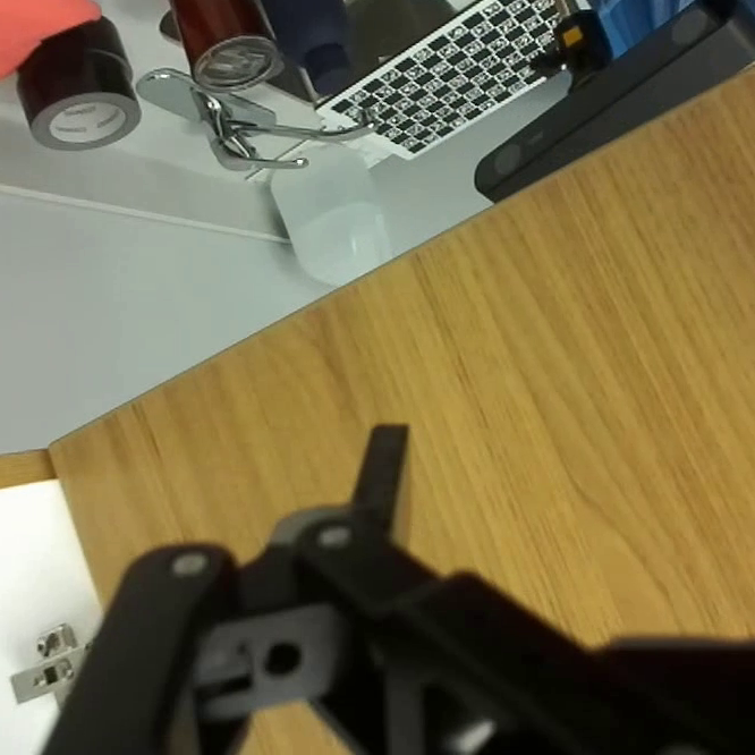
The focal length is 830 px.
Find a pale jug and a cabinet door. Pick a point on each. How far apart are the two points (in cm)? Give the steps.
Pale jug: pixel (331, 211), depth ≈ 139.1 cm
Cabinet door: pixel (601, 313), depth ≈ 32.5 cm
Offset in the image plane ≈ 35.3 cm
Depth offset = 139.1 − 32.5 = 106.6 cm
Total distance = √(offset in the image plane² + depth offset²) = √(35.3² + 106.6²) = 112.3 cm
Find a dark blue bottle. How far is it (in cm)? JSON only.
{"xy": [300, 7], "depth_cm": 94.8}
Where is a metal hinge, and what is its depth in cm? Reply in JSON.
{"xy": [47, 669], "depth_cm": 43.1}
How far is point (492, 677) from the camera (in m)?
0.083
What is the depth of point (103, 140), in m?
1.067
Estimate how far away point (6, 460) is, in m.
0.427
